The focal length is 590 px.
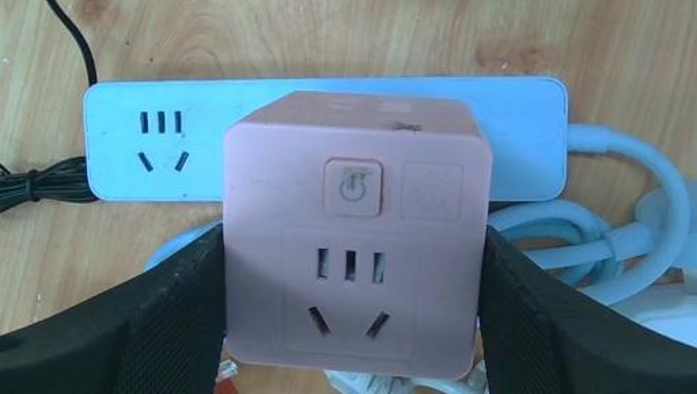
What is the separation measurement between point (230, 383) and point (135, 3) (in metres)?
0.162

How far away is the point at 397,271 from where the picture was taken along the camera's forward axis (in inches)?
5.11

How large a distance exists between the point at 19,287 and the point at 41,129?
0.228 feet

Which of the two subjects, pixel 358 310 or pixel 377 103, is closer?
pixel 358 310

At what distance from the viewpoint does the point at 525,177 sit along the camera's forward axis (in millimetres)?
201

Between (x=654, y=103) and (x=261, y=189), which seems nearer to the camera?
(x=261, y=189)

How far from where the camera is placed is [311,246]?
0.130 m

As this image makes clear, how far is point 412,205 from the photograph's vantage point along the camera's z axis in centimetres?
12.6

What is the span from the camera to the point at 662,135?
0.219m

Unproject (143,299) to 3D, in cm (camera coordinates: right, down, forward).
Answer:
(-3.3, 1.6, 9.7)

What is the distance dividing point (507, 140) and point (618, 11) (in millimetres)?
71

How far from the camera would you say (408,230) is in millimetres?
128

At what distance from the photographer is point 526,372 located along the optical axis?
9.6 cm

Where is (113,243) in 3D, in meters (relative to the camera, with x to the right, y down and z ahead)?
(-0.099, 0.019, 0.252)

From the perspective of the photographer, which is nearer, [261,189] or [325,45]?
[261,189]

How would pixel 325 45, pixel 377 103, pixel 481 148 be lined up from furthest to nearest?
pixel 325 45 > pixel 377 103 > pixel 481 148

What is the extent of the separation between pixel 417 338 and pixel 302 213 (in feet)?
0.125

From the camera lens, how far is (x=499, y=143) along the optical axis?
0.200 m

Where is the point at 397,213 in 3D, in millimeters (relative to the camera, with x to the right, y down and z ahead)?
(11, 4, 127)

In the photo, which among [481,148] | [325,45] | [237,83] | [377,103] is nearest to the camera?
[481,148]

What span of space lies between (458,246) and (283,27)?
0.137 meters

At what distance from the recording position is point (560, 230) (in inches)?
8.41

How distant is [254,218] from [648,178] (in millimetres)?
167
